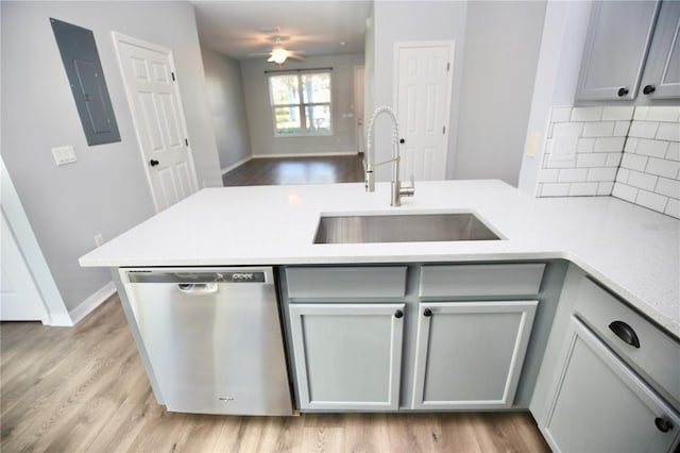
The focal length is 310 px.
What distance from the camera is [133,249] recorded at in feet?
3.77

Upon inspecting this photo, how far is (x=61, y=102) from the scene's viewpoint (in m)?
2.14

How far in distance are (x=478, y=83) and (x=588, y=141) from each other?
246 centimetres

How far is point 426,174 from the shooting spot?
416cm

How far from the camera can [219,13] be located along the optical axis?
13.5 ft

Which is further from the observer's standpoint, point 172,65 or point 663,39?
point 172,65

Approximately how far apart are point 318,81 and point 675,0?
812 cm

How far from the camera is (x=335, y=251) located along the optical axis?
106 cm

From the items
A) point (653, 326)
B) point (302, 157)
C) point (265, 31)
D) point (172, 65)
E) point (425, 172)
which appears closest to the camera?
point (653, 326)

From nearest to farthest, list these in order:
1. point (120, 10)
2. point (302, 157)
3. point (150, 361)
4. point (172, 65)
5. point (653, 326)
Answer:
point (653, 326) → point (150, 361) → point (120, 10) → point (172, 65) → point (302, 157)

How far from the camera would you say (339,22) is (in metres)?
4.89

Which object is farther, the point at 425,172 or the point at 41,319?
the point at 425,172

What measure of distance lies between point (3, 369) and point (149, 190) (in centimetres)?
169

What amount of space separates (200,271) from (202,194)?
3.06 ft

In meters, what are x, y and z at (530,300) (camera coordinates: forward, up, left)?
(1.13, -0.27, -0.70)

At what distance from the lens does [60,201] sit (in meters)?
2.14

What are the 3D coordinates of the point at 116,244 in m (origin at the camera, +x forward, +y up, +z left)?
(1.21, -0.07, 0.87)

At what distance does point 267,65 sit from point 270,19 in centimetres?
380

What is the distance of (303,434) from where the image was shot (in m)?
1.40

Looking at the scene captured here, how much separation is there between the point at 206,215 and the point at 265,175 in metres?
5.29

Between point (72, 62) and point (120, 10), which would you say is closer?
point (72, 62)

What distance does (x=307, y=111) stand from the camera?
8.48m

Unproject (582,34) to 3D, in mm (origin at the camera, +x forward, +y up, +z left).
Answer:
(1327, 822, -1041)
